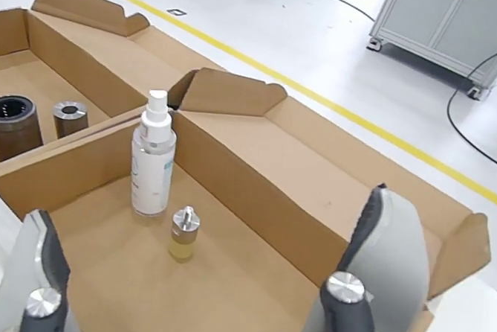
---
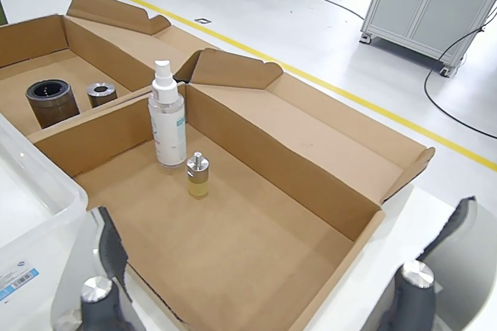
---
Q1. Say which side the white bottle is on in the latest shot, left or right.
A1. left

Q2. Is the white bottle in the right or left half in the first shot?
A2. left

